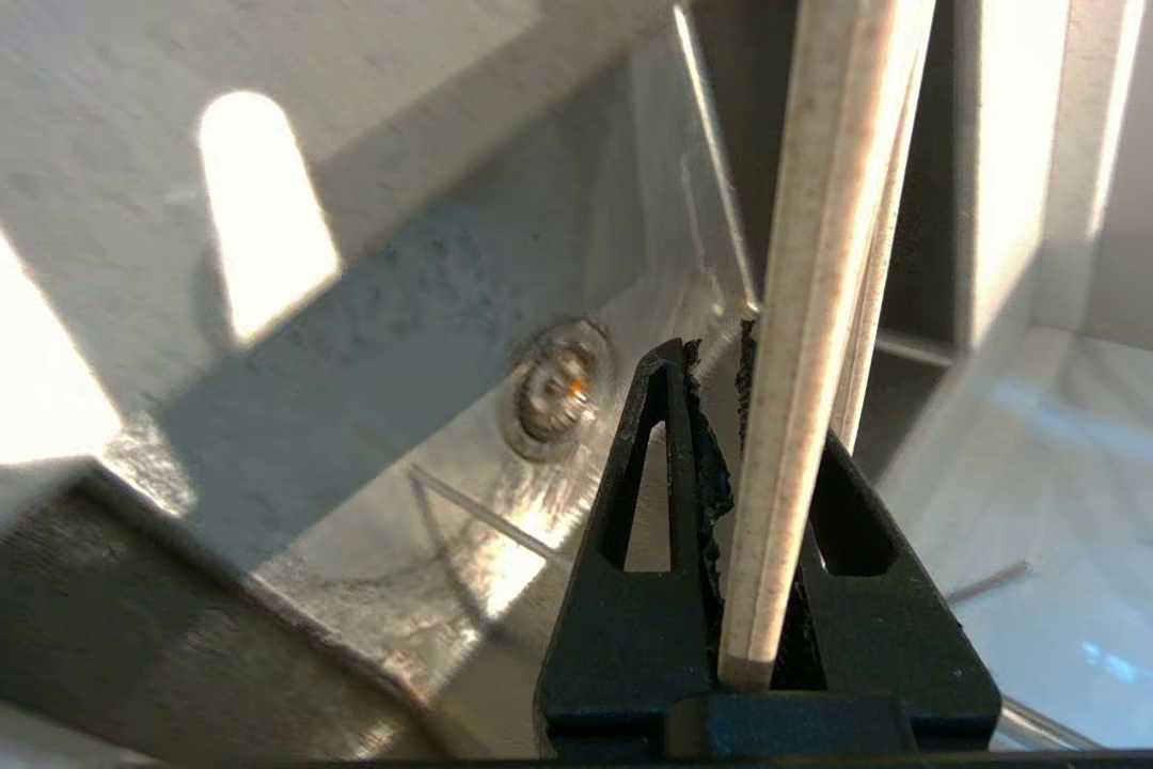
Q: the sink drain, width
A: 113 mm
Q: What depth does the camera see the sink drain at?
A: 530 mm
